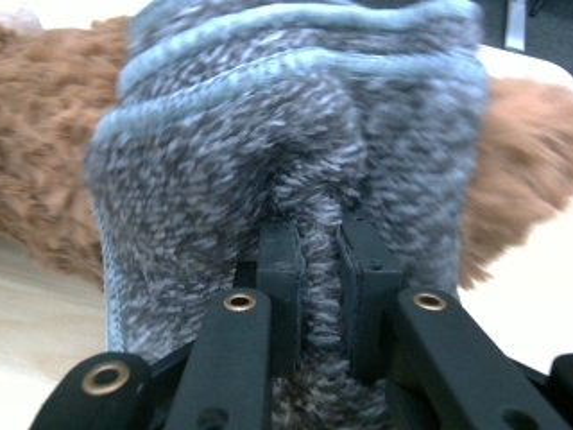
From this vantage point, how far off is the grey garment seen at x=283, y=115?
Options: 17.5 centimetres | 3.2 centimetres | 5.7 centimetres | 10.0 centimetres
10.0 centimetres
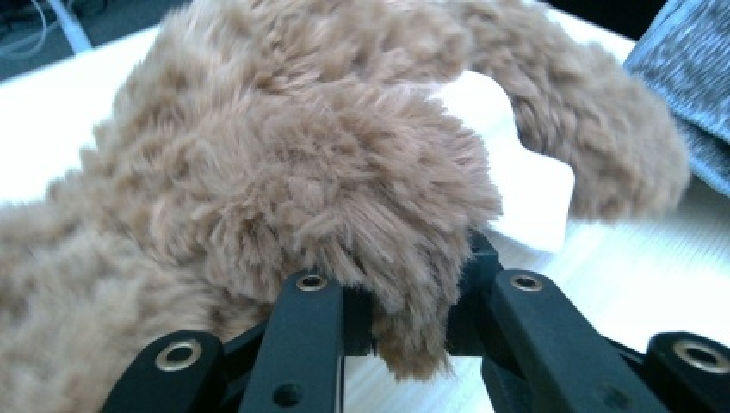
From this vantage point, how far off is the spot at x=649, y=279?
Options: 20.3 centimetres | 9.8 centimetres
20.3 centimetres
